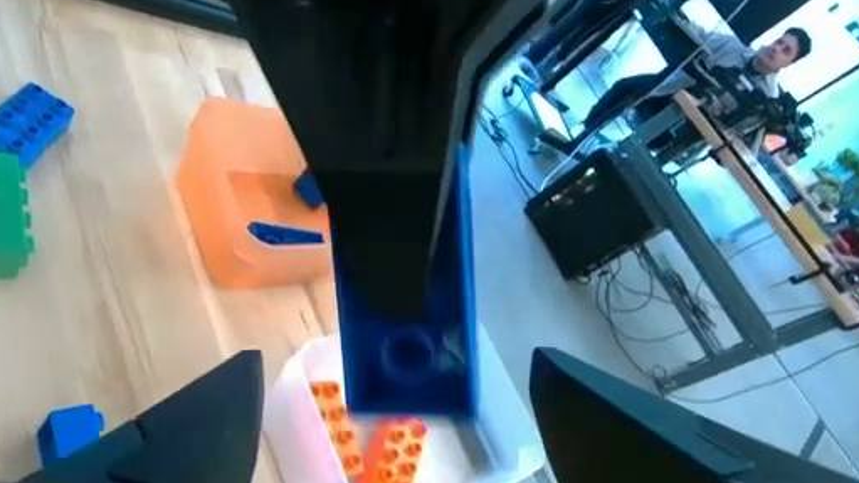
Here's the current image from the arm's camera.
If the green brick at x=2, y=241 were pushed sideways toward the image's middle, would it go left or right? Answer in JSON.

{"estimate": "right"}

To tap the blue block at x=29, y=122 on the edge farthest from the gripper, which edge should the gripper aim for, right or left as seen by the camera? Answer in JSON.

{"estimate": "left"}

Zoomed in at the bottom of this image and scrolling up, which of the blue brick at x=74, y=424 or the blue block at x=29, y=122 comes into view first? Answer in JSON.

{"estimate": "the blue brick"}

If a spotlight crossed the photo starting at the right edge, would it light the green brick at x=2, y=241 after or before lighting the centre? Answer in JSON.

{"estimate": "after"}

